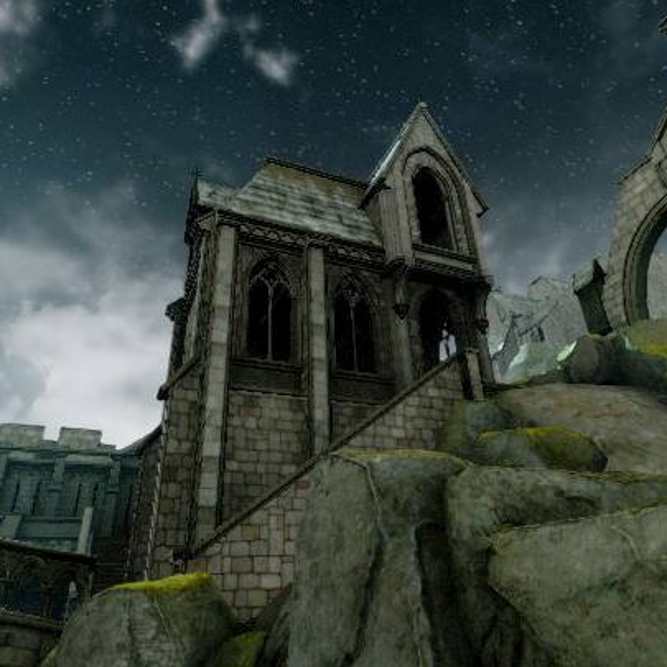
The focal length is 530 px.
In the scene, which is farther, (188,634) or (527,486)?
(188,634)

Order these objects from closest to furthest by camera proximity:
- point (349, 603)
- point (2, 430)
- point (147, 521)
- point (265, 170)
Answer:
point (349, 603), point (147, 521), point (265, 170), point (2, 430)

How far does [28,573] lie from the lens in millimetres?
12578

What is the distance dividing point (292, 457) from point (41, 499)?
20.4 metres

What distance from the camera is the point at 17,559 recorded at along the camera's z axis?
10.1 m

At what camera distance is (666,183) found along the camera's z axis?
64.6ft

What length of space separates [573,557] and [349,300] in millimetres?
15966

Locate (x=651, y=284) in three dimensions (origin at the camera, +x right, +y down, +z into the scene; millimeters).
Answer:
(28725, -4578, 46856)

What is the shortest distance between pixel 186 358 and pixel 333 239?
25.3 feet

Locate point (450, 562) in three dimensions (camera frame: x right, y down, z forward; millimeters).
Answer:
(1263, 2439, 5741)

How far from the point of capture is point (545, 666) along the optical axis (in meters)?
4.35

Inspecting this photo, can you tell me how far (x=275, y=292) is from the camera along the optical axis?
22680mm

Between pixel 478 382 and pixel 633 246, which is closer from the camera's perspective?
pixel 478 382

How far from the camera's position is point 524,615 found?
4.53 metres

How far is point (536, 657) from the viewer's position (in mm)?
4473

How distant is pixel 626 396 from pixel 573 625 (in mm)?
11847

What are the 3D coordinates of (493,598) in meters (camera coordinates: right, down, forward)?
(1.51, 2.47, 5.02)

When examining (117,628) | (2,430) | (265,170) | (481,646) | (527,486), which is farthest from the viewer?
(2,430)

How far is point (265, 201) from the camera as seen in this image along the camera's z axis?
68.1 ft

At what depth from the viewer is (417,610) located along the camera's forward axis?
18.0 feet

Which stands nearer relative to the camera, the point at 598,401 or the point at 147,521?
the point at 598,401

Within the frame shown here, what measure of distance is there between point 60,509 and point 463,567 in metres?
29.6

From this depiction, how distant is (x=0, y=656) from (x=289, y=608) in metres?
5.18
